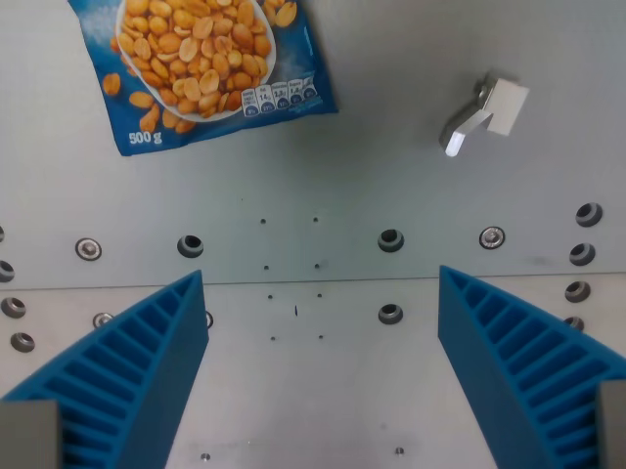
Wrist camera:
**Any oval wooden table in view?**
No.

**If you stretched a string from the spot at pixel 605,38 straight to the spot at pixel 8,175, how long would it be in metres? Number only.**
0.382

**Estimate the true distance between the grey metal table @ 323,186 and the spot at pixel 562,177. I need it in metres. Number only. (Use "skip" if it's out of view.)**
0.159

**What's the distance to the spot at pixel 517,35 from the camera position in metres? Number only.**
0.356

